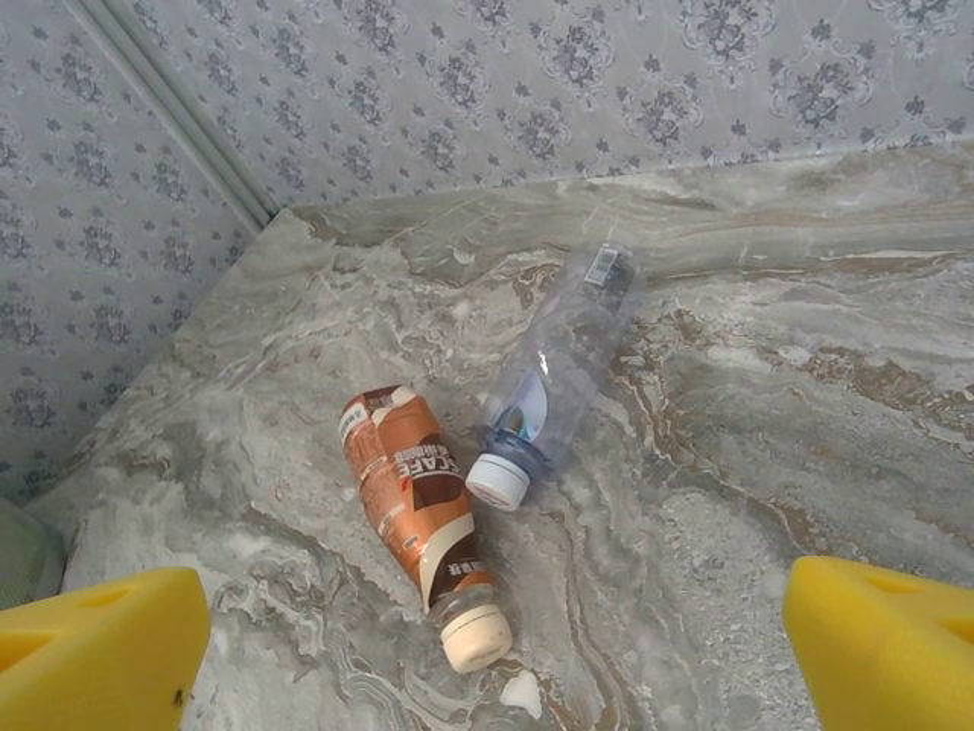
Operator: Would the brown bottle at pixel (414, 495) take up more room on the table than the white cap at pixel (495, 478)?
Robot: Yes.
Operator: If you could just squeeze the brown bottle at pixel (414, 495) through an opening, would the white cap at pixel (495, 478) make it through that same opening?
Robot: Yes.
